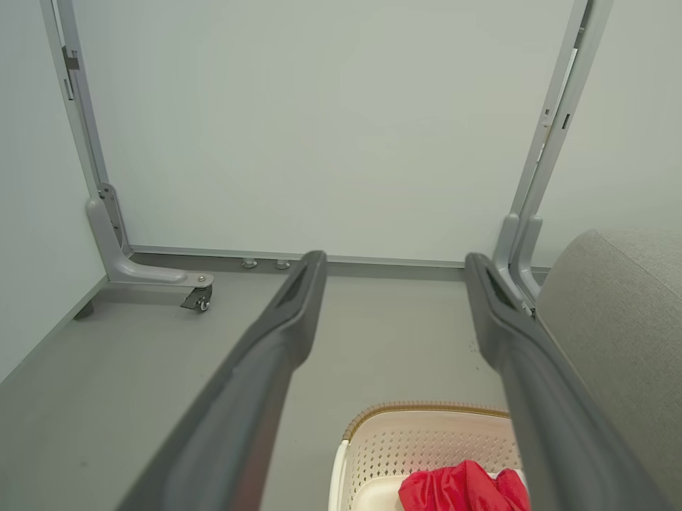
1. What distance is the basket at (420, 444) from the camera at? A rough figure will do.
50 centimetres
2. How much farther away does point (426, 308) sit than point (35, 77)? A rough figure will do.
32 centimetres
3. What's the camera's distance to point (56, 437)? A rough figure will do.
58 centimetres
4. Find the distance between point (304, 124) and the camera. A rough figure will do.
74 centimetres
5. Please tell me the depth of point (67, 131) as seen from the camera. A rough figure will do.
63 centimetres
